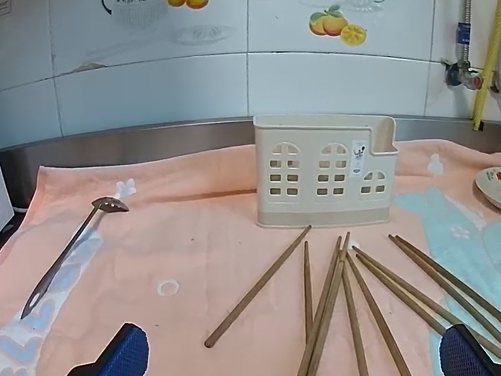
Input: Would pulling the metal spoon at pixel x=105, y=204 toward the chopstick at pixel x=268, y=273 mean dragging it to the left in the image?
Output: No
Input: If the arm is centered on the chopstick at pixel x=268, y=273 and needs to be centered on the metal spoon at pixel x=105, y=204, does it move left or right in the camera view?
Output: Left
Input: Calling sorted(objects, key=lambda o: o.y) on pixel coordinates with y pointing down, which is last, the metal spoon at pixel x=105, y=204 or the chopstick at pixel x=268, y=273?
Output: The chopstick
